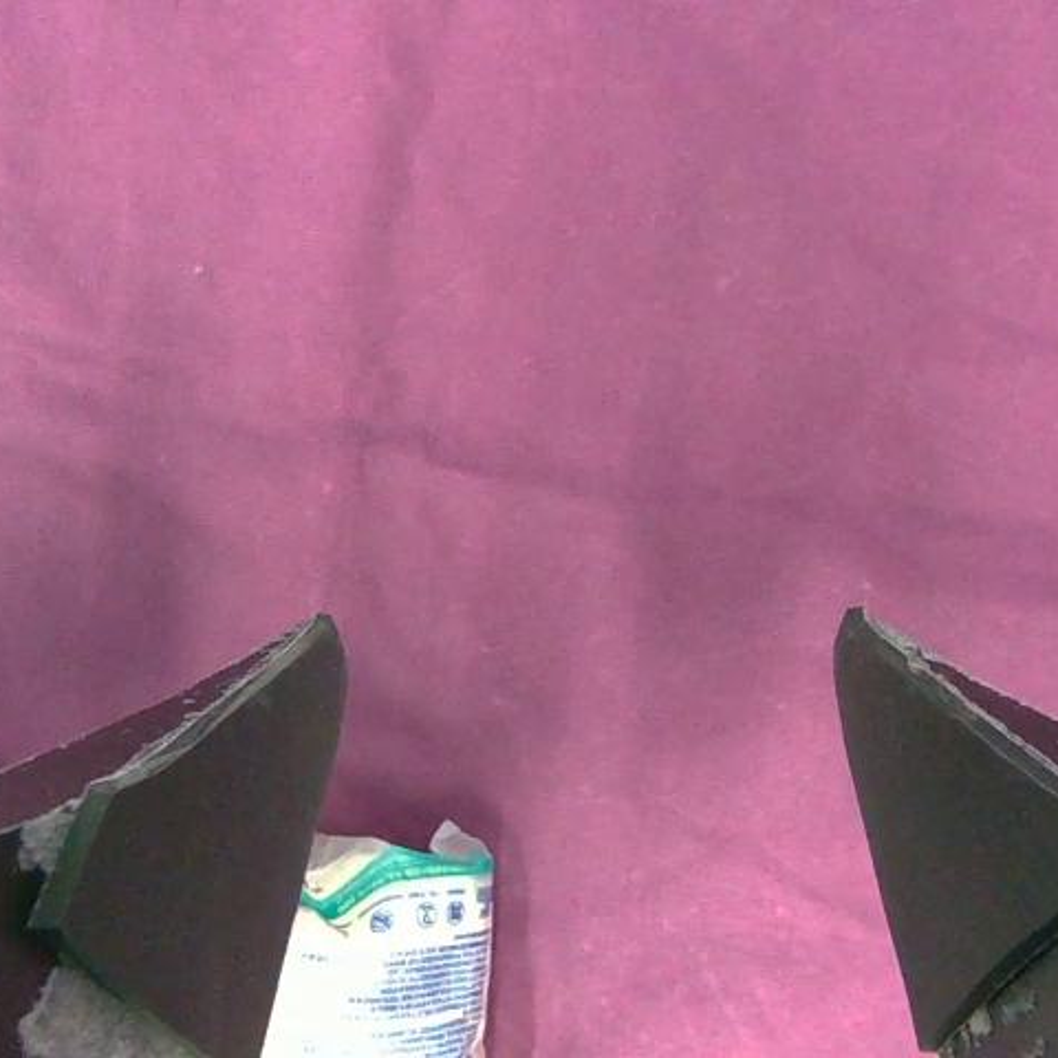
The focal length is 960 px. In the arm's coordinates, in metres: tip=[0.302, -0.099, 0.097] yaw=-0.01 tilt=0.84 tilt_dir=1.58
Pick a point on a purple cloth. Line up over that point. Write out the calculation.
Purple cloth: at (578, 336)
Spot straight below the gripper: (600, 583)
Error right in the image ≈ -0.006 m
Error up in the image ≈ 0.060 m
Image right, in the arm's axes = (cos(yaw), sin(yaw)) = (cos(-0.01), sin(-0.01)) = (1.000, -0.010)
Image up, in the arm's axes = (-sin(yaw), cos(yaw)) = (0.010, 1.000)
Move = error right · image right + error up · image up = -0.006 · (1.000, -0.010) + 0.060 · (0.010, 1.000) = (-0.005, 0.060) m
Target = tip + move = (0.302, -0.099) + (-0.005, 0.060) = (0.297, -0.039) m
Distance to move = √((-0.005)² + 0.060²) = 0.060 m
Already lined up (within 0.02 m)? 0.060 ≥ 0.02, so no
